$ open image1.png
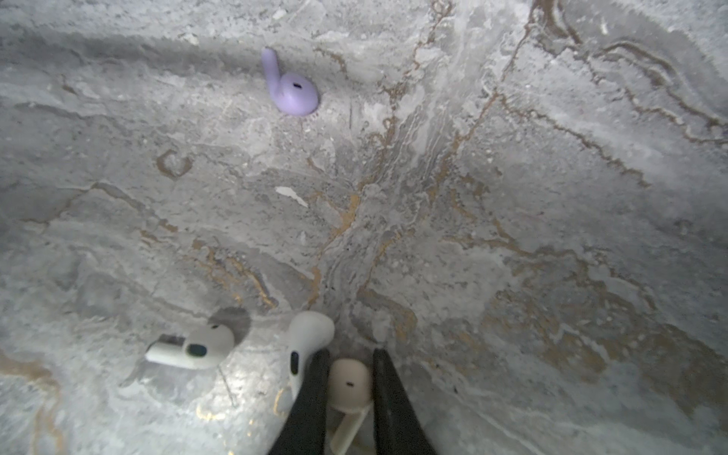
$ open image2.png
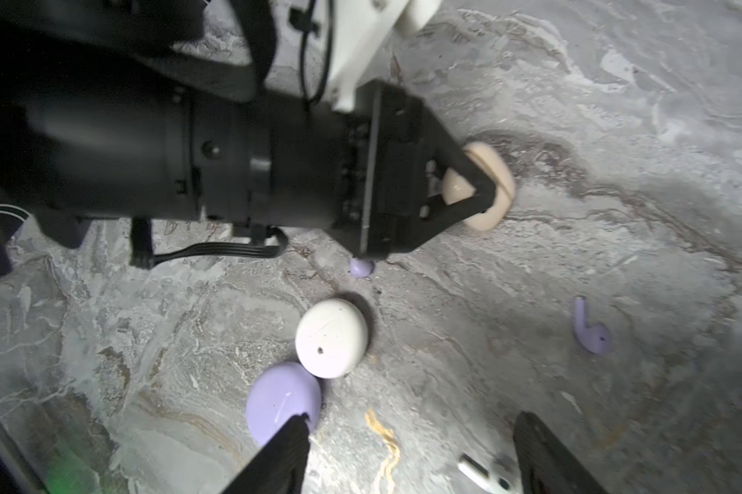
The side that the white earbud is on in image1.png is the left.
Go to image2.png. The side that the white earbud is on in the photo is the right.
